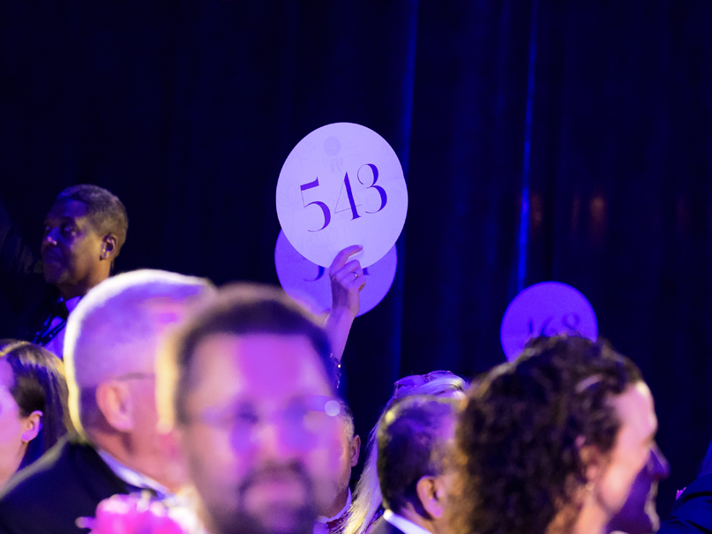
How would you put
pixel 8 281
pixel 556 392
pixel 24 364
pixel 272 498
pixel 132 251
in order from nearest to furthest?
pixel 272 498, pixel 556 392, pixel 24 364, pixel 8 281, pixel 132 251

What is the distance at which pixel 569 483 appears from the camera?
289cm

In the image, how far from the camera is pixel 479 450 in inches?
117

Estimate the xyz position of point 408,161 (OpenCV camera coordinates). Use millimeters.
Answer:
(236, -469, 9013)

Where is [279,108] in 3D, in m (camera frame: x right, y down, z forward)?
(-0.34, -0.70, 8.84)

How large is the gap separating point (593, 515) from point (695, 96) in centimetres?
672

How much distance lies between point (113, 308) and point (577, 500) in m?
0.73

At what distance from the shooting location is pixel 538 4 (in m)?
9.30

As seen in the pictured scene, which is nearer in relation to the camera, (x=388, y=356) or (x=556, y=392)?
(x=556, y=392)

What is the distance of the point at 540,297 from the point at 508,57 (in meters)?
1.59

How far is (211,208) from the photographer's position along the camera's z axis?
877 centimetres

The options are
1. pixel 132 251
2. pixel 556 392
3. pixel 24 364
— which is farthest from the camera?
pixel 132 251

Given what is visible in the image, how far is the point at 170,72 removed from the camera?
877 centimetres

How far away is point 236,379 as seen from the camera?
6.68ft

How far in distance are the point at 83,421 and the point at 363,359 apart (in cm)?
602

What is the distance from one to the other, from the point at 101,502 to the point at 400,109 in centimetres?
642

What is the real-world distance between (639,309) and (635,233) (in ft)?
1.17

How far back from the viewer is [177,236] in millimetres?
8722

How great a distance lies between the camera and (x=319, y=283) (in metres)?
7.01

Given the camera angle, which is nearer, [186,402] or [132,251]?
[186,402]

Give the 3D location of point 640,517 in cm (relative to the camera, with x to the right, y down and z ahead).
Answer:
(43, 38, 304)

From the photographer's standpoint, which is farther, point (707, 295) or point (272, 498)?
point (707, 295)

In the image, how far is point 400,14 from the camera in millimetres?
8982
